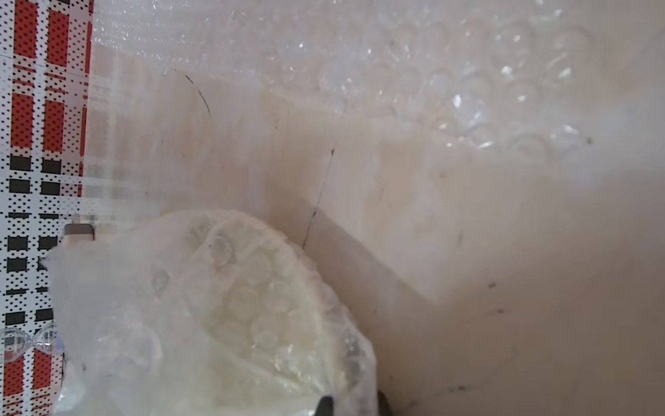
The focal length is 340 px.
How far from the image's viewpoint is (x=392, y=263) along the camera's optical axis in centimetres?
9.2

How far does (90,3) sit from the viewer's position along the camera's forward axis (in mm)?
525

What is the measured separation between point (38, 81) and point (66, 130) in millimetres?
67

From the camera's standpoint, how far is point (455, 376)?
3.11 inches

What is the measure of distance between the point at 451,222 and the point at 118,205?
1.042 feet

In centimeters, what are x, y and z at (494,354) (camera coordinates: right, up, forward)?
(3.6, -3.0, 7.3)

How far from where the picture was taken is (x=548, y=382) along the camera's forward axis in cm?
6.5

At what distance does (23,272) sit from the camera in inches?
20.94

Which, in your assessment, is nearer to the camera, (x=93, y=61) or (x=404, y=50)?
(x=404, y=50)

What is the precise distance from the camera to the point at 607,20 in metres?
0.061

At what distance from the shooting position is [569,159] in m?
0.064

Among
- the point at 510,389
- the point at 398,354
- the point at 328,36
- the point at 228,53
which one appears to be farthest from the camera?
the point at 228,53

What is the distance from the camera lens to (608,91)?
60 millimetres

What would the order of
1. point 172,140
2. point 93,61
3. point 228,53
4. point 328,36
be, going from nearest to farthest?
1. point 328,36
2. point 228,53
3. point 172,140
4. point 93,61

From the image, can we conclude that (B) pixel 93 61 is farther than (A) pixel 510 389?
Yes

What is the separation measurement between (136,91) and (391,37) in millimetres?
260

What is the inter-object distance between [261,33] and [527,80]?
0.111m

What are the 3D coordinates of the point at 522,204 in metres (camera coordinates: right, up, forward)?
(0.039, 0.001, 0.069)

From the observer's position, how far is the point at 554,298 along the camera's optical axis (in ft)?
0.213

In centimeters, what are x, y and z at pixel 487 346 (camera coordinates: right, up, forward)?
(3.4, -2.9, 7.4)

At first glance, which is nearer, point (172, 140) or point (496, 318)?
point (496, 318)

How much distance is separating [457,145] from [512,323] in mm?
38
